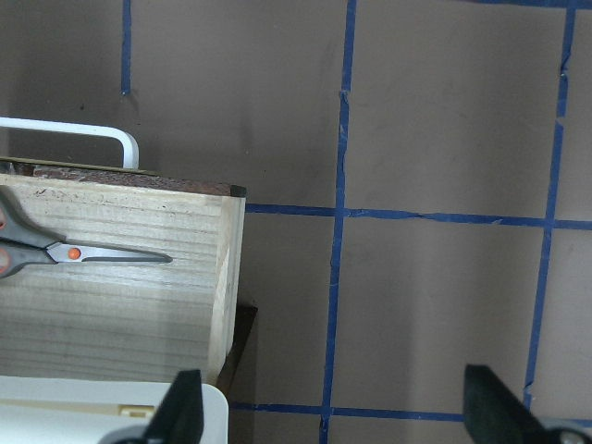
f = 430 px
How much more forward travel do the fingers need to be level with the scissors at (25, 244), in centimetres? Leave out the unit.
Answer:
21.1
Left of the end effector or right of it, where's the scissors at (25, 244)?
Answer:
left
